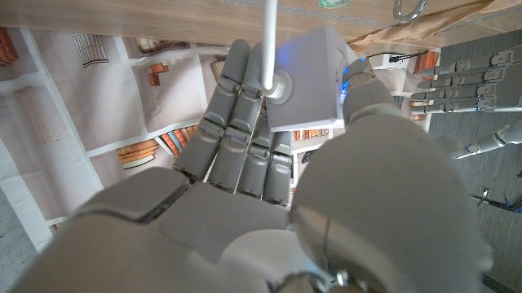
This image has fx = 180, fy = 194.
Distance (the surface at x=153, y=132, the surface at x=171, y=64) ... 7.8 inches.
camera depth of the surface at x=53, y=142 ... 19.3 inches.
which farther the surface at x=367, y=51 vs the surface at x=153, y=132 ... The surface at x=367, y=51.
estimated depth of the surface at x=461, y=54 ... 55.9 inches.
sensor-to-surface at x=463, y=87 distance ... 12.2 inches.
